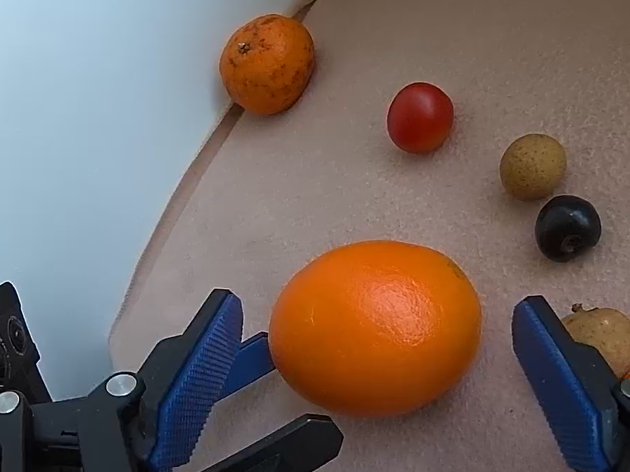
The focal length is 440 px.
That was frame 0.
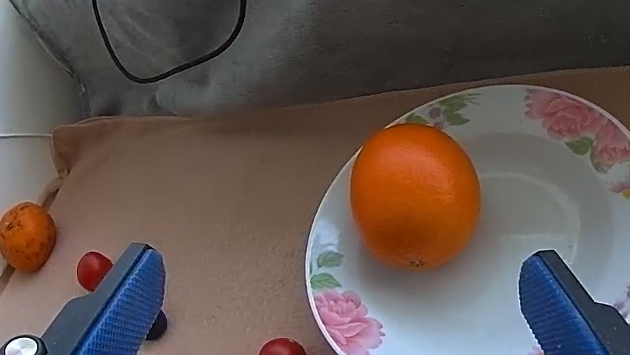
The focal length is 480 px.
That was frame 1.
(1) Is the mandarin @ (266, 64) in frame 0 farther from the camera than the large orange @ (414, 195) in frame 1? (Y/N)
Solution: Y
